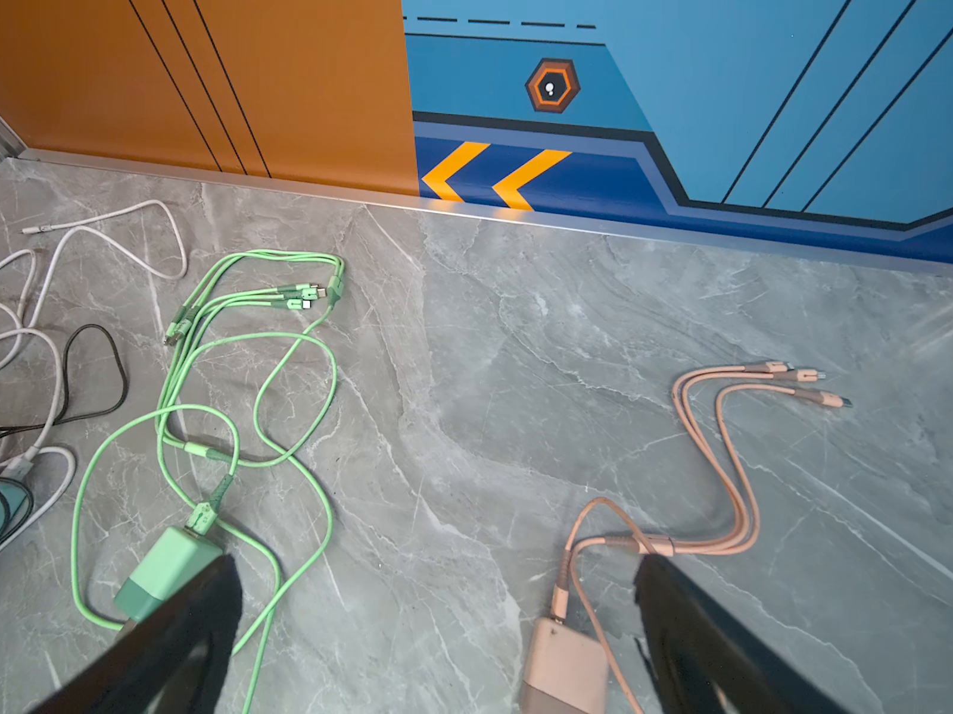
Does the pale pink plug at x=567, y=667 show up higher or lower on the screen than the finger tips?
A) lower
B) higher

A) lower

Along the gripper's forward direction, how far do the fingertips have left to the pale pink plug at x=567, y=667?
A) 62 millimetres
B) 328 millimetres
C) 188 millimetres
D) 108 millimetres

A) 62 millimetres

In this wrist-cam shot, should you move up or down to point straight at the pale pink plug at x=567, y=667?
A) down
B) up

A) down

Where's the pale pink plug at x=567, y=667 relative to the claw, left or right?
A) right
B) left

A) right

